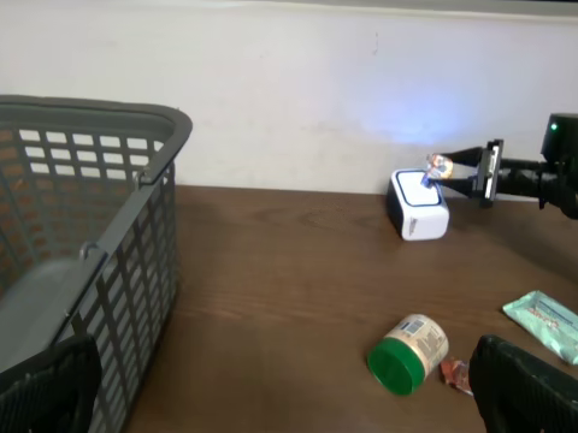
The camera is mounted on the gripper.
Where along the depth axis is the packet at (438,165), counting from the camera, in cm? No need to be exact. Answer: 64 centimeters.
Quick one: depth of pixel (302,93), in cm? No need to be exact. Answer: 72 centimeters.
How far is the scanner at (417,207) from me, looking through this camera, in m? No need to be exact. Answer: 0.70 meters.
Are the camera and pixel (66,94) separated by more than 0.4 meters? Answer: Yes.
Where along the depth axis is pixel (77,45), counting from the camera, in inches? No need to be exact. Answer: 26 inches.
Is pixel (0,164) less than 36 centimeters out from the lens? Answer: No.
